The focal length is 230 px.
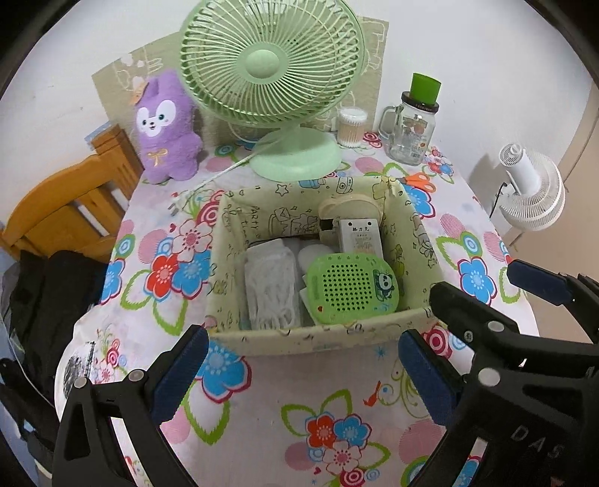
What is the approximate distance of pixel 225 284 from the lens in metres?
0.188

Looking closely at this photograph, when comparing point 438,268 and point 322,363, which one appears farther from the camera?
point 322,363

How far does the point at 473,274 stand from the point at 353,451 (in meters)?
0.292

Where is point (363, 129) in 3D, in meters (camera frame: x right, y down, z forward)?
(0.123, -0.265, 0.394)

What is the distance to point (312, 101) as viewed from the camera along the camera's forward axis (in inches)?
8.83

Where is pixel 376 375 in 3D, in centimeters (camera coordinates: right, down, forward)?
(8.1, 12.5, 22.1)

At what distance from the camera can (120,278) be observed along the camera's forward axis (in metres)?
0.283

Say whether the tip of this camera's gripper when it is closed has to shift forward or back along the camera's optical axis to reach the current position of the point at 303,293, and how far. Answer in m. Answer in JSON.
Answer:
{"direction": "forward", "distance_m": 0.088}

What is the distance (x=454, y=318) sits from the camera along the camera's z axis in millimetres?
80

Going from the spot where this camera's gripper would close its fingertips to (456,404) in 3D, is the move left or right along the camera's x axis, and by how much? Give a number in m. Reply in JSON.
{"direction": "right", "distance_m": 0.050}

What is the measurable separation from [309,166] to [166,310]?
315 millimetres

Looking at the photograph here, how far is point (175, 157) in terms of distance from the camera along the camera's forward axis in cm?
33.9

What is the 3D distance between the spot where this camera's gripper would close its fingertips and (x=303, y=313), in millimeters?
87

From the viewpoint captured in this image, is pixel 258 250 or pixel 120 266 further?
pixel 120 266

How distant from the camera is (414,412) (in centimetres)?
19.4

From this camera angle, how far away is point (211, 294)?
0.169 m

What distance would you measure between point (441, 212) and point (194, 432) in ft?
1.568

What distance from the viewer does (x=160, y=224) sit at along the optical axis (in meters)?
0.333

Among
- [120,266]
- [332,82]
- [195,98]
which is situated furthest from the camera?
[120,266]

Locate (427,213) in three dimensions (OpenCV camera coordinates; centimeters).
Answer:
(20.7, -7.9, 33.3)

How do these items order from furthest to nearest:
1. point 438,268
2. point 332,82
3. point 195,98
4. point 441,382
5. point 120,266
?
point 120,266 > point 195,98 > point 332,82 > point 438,268 > point 441,382

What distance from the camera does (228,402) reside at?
20.8cm

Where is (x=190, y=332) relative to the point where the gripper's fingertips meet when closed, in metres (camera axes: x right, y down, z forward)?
(-0.053, -0.001, -0.033)

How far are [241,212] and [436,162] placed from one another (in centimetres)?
43.9

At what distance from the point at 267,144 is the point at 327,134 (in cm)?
12.3

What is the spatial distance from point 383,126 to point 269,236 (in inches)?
13.24
